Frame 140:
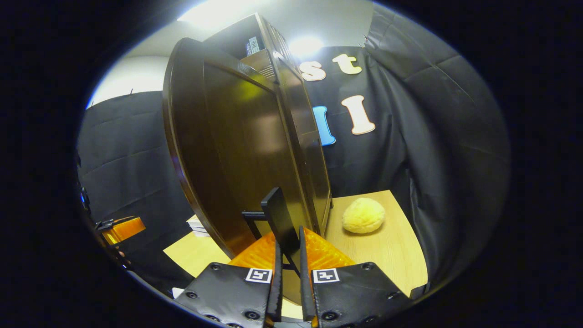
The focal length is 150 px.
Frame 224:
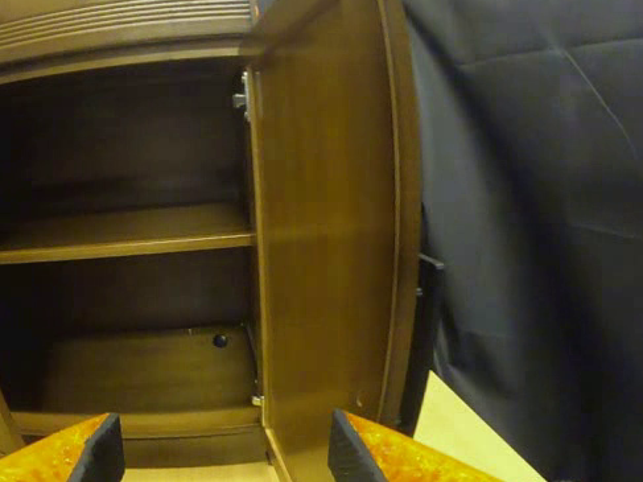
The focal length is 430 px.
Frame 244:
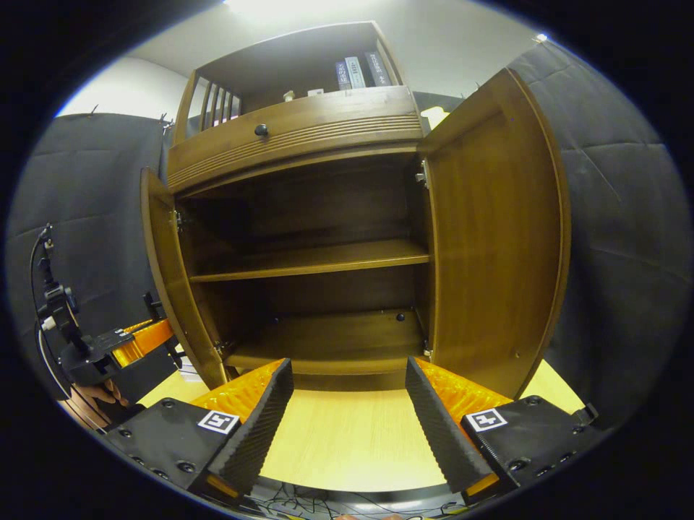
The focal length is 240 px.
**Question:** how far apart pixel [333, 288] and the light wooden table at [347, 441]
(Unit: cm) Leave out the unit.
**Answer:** 46.4

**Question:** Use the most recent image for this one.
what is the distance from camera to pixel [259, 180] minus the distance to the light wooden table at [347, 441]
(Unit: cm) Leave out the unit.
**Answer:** 10.8

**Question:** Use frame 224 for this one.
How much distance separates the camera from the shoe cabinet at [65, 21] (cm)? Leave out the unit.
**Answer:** 27.0

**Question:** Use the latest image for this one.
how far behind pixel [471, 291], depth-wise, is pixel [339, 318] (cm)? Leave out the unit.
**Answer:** 43.2

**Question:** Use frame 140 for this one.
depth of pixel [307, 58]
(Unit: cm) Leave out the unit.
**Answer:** 57.8

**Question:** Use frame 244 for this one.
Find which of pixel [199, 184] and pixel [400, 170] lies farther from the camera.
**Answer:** pixel [400, 170]

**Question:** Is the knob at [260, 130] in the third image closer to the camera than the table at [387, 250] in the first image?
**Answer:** No.

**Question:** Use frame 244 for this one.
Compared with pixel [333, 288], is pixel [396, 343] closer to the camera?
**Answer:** Yes.

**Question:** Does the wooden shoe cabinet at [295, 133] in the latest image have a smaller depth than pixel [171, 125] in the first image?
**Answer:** No.

